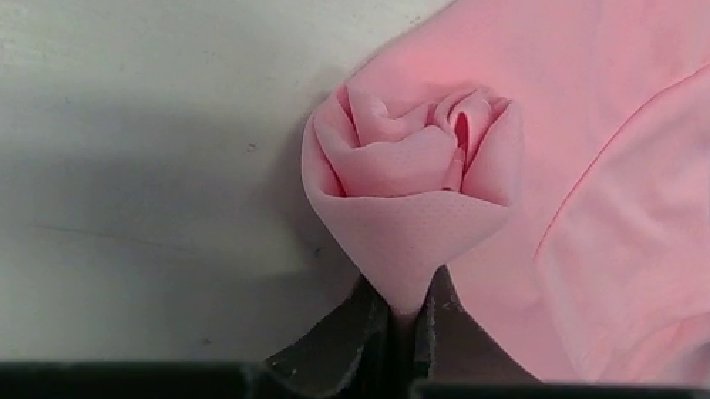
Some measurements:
the pink cloth located at (603,254) offset from gripper (L/R) (cm; use signs: + is right): 7.7
approach-axis distance from the jaw tips to the pink cloth located at (603,254) (cm): 5.4
